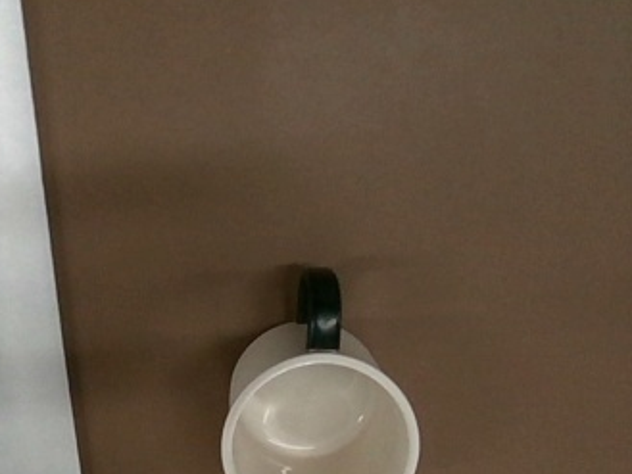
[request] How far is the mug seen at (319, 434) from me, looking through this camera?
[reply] around 17.3 in
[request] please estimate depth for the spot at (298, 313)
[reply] around 16.5 in
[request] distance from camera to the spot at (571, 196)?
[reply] around 17.2 in
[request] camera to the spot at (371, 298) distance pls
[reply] around 17.1 in
